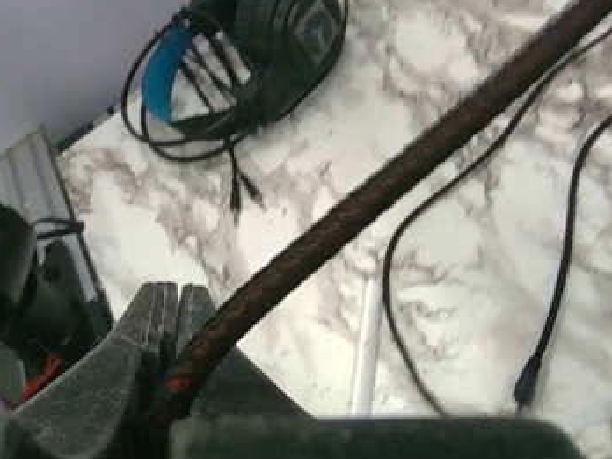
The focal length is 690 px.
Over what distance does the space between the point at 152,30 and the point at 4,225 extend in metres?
0.351

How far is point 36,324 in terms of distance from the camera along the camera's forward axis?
525 mm

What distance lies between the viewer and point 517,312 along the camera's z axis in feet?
1.465

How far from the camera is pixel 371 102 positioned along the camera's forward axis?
23.30 inches

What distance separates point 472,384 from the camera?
1.418 ft

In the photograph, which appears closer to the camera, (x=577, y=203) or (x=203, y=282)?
(x=577, y=203)

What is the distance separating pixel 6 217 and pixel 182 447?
507mm

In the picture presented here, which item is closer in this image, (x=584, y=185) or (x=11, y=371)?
(x=584, y=185)

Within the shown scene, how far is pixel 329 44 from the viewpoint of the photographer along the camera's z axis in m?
0.604

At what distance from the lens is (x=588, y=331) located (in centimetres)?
42.5

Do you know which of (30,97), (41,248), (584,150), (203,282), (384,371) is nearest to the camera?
(384,371)

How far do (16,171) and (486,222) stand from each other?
51.7cm

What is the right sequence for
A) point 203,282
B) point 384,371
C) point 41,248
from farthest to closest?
point 41,248
point 203,282
point 384,371

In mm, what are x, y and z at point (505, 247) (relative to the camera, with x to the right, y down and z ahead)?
(129, 11, 475)

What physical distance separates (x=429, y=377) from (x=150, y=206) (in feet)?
1.008

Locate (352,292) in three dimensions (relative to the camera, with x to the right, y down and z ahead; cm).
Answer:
(3.1, 4.4, 49.8)

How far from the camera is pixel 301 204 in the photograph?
1.839 ft

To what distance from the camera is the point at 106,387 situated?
0.280ft

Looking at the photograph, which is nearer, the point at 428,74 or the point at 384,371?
the point at 384,371

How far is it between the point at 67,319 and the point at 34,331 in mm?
32

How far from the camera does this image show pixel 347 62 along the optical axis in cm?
63.2

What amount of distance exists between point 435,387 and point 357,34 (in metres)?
0.350

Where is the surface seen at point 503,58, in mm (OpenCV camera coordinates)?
(154, -135, 563)
